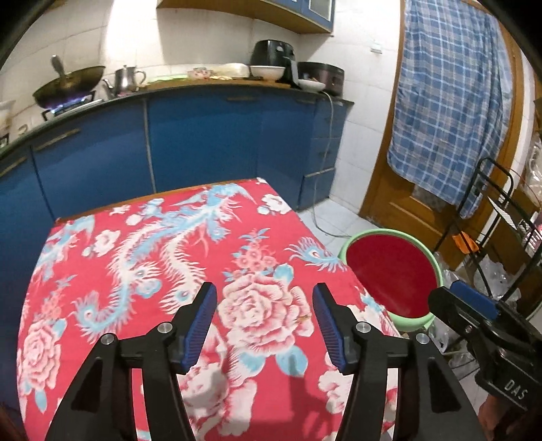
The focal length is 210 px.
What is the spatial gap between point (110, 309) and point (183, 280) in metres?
0.12

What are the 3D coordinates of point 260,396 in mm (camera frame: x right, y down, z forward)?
(-6, 163, 160)

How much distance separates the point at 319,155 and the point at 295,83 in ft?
1.59

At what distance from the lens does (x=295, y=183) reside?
1200mm

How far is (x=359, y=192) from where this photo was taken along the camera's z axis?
139.7cm

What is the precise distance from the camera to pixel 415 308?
1.226 feet

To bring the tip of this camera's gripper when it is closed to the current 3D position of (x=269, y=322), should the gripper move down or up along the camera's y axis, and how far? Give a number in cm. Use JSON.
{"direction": "down", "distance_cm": 7.0}

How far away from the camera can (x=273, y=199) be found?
0.44m

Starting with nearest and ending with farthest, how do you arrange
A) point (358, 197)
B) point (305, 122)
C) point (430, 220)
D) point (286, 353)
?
point (286, 353)
point (305, 122)
point (430, 220)
point (358, 197)

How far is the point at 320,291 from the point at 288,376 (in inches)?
5.45

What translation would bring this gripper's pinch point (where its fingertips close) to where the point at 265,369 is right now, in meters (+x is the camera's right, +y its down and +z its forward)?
(-0.001, 0.108, 0.054)

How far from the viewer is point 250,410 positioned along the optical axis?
0.485ft

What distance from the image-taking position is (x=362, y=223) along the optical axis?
1395mm

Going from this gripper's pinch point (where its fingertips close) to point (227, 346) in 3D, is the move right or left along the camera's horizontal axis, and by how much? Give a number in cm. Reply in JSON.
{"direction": "left", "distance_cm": 4.2}

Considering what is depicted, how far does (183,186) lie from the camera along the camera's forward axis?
715mm

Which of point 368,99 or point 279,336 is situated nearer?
point 279,336

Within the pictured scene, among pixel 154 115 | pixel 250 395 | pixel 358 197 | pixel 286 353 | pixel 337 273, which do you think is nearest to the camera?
pixel 250 395

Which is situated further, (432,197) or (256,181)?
(432,197)

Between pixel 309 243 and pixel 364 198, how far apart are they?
4.115 ft

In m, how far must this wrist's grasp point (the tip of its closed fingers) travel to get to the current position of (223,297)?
0.14

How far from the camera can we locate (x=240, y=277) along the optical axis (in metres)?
0.28

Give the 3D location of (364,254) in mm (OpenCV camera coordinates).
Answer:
(237, 55, 464)

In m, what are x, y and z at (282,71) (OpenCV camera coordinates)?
(0.070, -0.710, 0.726)

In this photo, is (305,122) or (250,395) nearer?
(250,395)

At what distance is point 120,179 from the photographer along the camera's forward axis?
1.714ft

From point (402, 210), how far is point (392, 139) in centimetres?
47.7

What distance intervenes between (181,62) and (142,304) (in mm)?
1180
